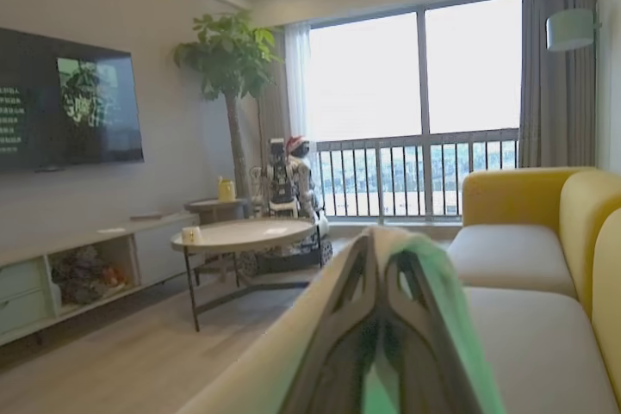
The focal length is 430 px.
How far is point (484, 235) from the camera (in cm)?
226.9
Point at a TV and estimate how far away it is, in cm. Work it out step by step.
Location: (14, 99)
Edge pixels: (6, 29), (18, 170)
Apparent size = sqrt((18 - 6)**2 + (170 - 29)**2) = 142 px
Physical size ~ 70.8 cm
Distance from the camera = focal length * physical size / apparent size = 430 * 70.8 / 142 = 214.4 cm
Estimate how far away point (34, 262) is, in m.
1.921
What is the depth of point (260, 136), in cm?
385.8
